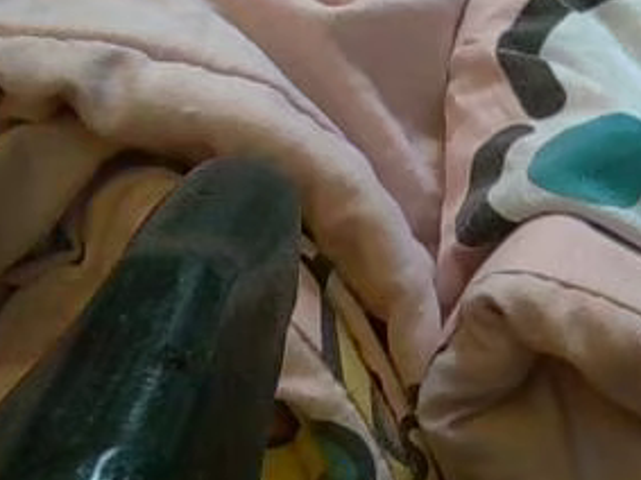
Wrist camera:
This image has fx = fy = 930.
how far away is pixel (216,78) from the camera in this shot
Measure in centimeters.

approx. 19.8 centimetres

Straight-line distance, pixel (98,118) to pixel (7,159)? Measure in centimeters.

approx. 2.2 centimetres

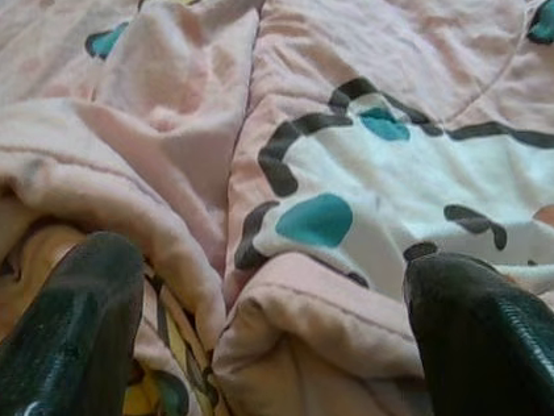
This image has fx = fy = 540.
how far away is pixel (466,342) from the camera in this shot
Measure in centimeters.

approx. 7.9 centimetres

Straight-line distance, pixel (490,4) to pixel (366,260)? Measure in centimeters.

approx. 22.7 centimetres

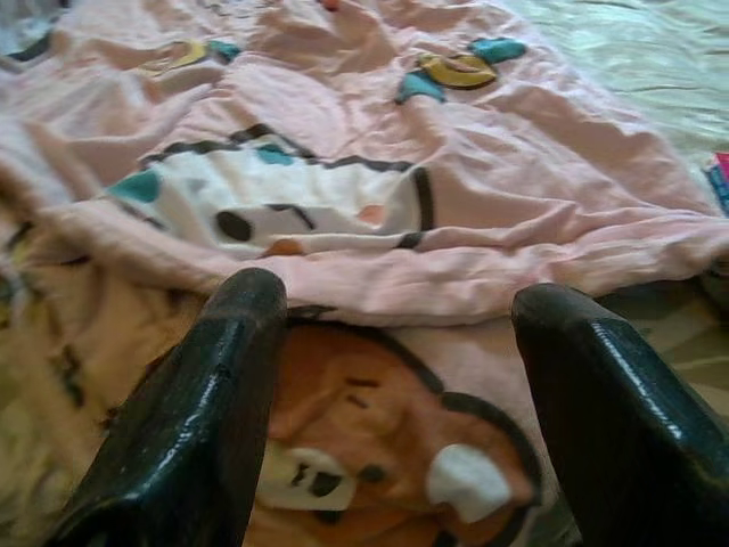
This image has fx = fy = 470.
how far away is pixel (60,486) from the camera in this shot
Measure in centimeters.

approx. 23.1 centimetres

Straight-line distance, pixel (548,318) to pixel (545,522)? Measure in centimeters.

approx. 20.2 centimetres

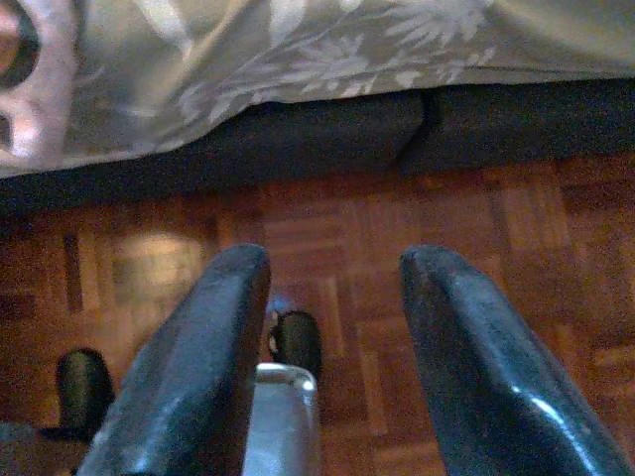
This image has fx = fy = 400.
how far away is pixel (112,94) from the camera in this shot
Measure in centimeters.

approx. 30.5 centimetres

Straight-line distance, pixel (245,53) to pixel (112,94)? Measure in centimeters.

approx. 10.9 centimetres

